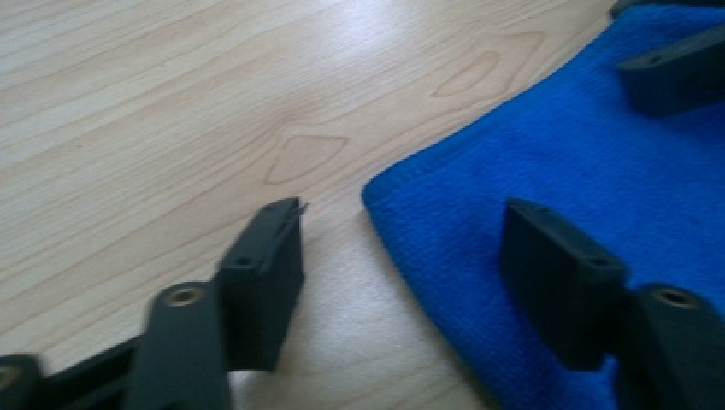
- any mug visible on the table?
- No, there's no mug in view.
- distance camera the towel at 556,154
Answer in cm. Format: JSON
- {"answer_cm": 10.8}
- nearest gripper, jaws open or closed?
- open
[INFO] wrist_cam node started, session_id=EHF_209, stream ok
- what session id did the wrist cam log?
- The logged session id is EHF_209.
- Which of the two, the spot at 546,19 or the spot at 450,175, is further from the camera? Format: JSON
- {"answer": "spot at 546,19"}
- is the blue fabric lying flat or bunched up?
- lying flat
